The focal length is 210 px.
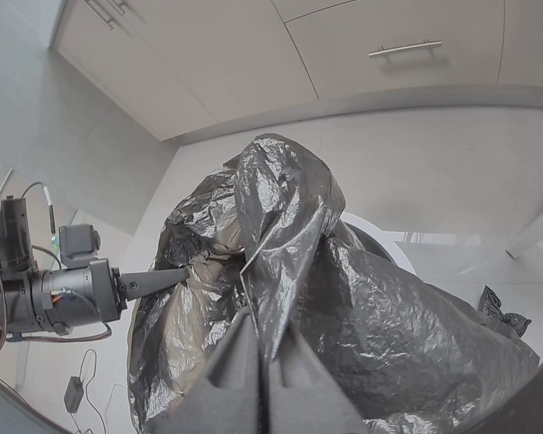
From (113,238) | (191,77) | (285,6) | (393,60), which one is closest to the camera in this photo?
(285,6)

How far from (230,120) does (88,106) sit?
1.972ft

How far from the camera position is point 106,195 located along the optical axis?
0.73 meters

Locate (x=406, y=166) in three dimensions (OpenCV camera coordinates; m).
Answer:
(0.323, -0.113, 0.451)

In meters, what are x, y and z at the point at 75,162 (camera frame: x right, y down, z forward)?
(-0.746, -0.190, 0.594)

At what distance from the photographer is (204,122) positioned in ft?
2.36

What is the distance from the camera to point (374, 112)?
0.55m

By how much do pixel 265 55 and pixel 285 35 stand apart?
0.242 feet

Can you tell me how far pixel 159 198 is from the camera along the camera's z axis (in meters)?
0.89

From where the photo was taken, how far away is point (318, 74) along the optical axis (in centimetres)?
44.2

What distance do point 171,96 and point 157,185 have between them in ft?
1.54

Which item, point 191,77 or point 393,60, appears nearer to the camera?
point 393,60

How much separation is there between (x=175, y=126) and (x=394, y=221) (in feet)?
2.77

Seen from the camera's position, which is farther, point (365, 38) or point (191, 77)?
point (191, 77)

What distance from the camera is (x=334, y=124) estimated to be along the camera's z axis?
603mm

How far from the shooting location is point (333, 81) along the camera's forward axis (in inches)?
17.67

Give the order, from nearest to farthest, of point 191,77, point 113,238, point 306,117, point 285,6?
point 285,6 → point 191,77 → point 306,117 → point 113,238

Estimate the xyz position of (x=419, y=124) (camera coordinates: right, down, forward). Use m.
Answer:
(0.399, -0.234, 0.469)

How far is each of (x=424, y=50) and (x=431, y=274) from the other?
446 mm

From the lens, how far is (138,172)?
846mm

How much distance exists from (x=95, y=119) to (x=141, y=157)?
0.27 metres

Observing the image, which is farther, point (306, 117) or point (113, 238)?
point (113, 238)

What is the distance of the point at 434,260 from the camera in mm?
351
